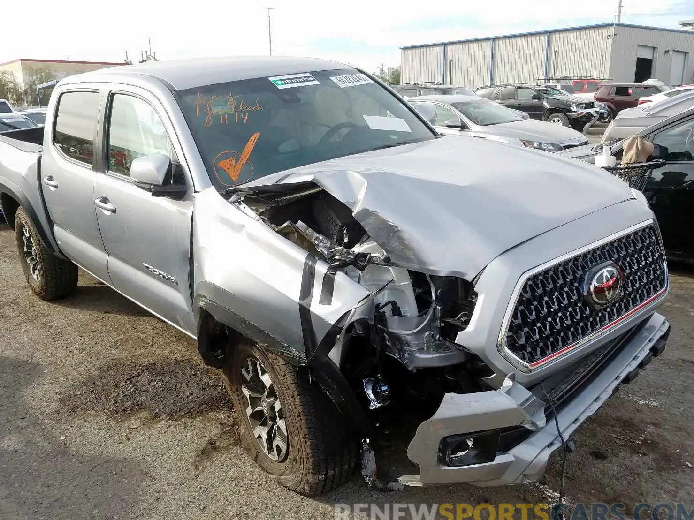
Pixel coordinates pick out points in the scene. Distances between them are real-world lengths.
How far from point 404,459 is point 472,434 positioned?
39.7 inches

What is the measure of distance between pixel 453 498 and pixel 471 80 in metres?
43.7

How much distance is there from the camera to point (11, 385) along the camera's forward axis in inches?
160

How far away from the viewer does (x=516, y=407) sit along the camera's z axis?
2008mm

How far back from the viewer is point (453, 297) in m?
2.35

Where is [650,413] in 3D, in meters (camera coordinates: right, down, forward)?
(1.69, 0.86, 3.33)

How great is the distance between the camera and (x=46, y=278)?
17.3 feet

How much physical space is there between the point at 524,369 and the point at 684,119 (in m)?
4.13

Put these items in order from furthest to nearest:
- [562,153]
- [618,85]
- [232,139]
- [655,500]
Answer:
[618,85] → [562,153] → [232,139] → [655,500]

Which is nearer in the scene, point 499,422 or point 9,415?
point 499,422

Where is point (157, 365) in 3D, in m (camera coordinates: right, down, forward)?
(-1.34, 0.75, 4.21)

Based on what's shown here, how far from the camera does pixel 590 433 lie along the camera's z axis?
3153 mm

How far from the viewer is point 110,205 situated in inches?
143

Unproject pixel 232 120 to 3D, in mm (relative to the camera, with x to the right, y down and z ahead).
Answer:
(-617, -754, 3233)

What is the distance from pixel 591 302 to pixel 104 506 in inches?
93.8

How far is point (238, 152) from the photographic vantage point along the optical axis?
10.2 feet

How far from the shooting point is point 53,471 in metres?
3.10

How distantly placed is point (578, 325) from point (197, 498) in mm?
1912

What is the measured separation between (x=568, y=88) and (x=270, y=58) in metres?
26.3

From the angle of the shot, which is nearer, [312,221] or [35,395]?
[312,221]

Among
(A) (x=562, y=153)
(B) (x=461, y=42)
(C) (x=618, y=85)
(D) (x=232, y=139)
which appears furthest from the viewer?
(B) (x=461, y=42)

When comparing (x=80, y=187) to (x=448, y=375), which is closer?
(x=448, y=375)

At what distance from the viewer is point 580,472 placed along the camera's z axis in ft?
9.39
